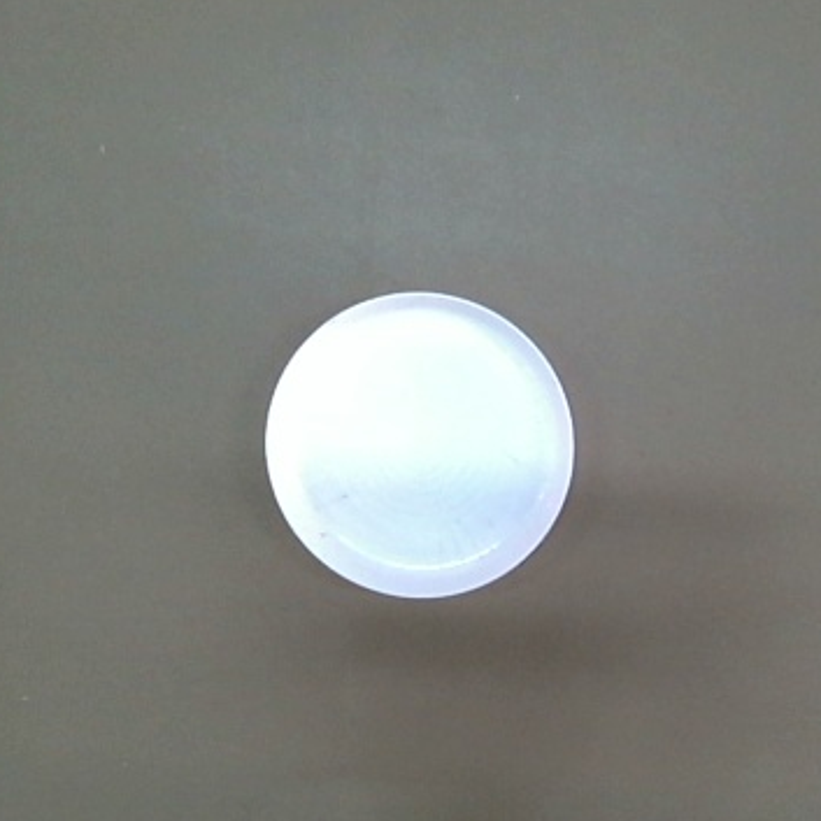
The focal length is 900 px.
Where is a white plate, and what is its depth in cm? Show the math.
Pixel: (419, 422)
Edge pixels: (266, 445), (573, 445)
Size in pixels = 573 − 266 = 307 px
Real size ≈ 18.4 cm
Distance from the camera = focal length × real size / size in pixels = 900 × 18.4 / 307 = 53.9 cm
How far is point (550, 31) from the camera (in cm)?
50.6
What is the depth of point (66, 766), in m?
0.599
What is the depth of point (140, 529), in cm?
56.5
